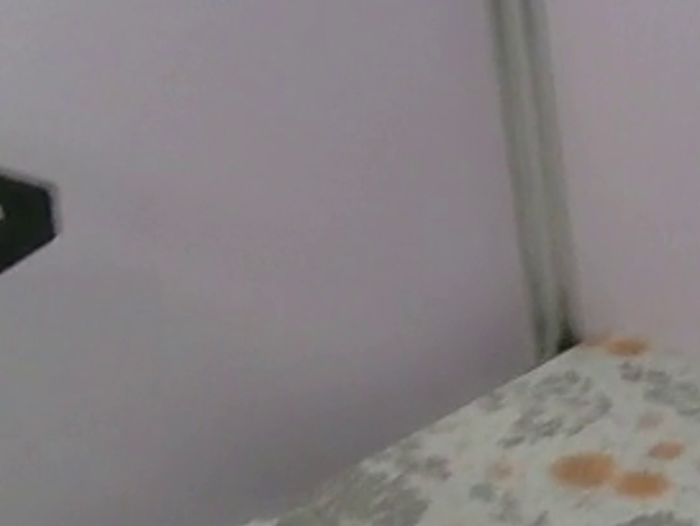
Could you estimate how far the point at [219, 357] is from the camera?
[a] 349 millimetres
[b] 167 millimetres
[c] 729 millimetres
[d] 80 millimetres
[c]
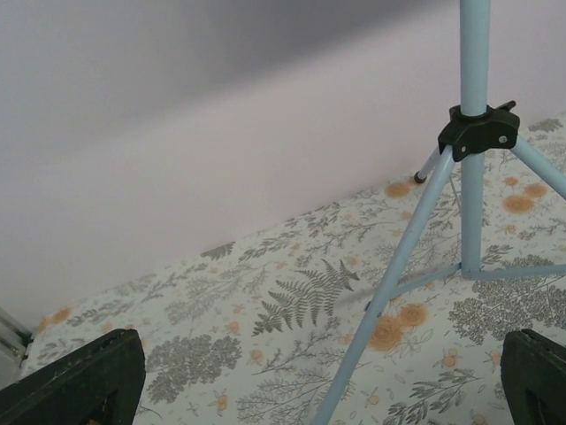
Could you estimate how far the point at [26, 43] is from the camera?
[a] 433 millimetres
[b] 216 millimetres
[a]
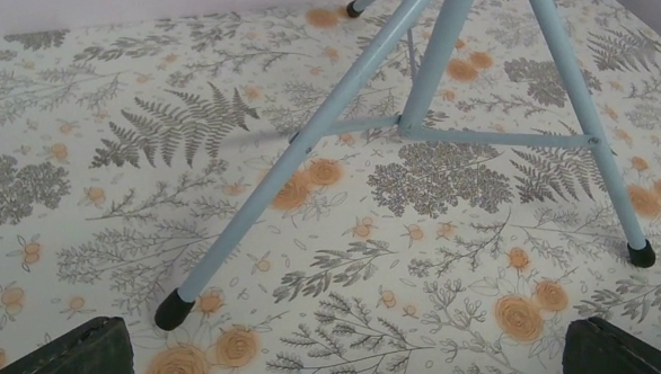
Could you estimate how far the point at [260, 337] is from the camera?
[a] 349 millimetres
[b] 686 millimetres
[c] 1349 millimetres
[a]
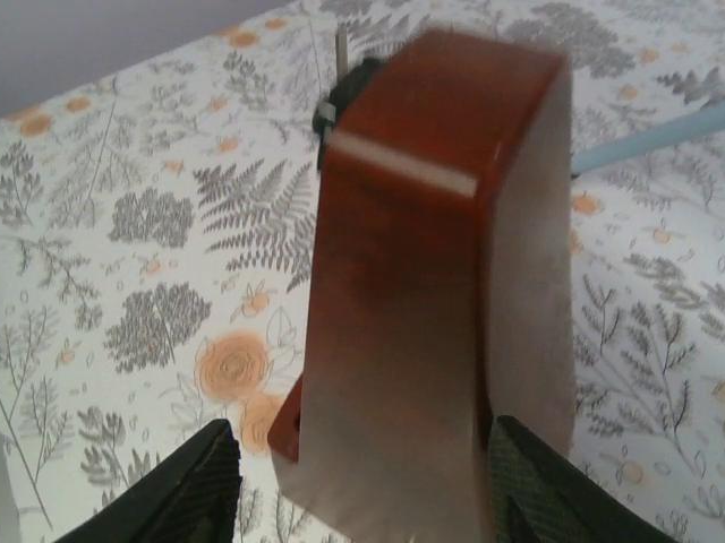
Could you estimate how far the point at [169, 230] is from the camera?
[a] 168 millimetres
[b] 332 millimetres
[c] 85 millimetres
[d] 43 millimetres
[b]
